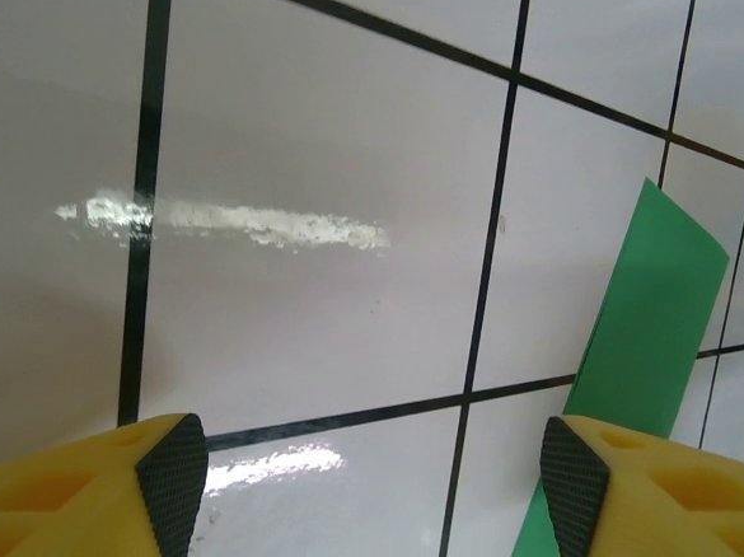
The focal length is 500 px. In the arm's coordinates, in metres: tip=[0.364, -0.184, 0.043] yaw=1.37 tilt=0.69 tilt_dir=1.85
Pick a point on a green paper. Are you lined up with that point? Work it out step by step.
Green paper: pixel (649, 316)
Going straight down, the gripper lands at: (288, 378)
Gap right in the picture ≈ 0.175 m
Gap up in the picture ≈ -0.014 m, ignoring height (the point only appears above the landing spot because of the viewpoint)
Picture right, in the arm's axes = (cos(yaw), sin(yaw)) = (cos(1.37), sin(1.37)) = (0.199, 0.980)
Picture up, in the arm's axes = (-sin(yaw), cos(yaw)) = (-0.980, 0.199)
Move = gap right × picture right + gap up × picture up = 0.175 × (0.199, 0.980) + (-0.014) × (-0.980, 0.199) = (0.049, 0.169) m
Target = tip + move = (0.364, -0.184) + (0.049, 0.169) = (0.413, -0.015) m
Distance to move = √(0.049² + 0.169²) = 0.176 m
Lined up (within 0.02 m)? 0.176 ≥ 0.02, so no
